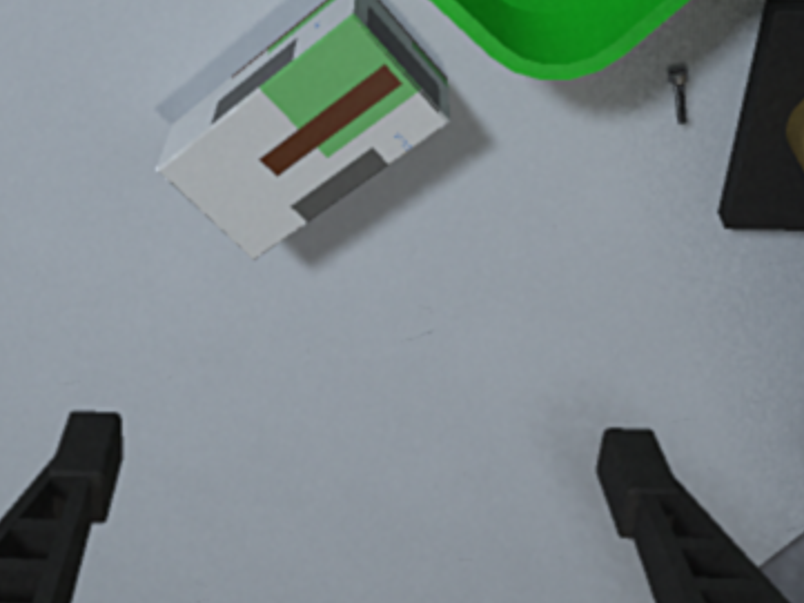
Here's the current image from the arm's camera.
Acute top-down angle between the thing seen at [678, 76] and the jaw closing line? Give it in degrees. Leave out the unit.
73
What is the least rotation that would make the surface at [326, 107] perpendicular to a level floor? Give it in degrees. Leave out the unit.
90
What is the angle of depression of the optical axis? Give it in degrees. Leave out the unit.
53
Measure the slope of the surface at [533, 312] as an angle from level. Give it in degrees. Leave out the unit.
0
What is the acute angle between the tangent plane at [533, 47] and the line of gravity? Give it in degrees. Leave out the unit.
0
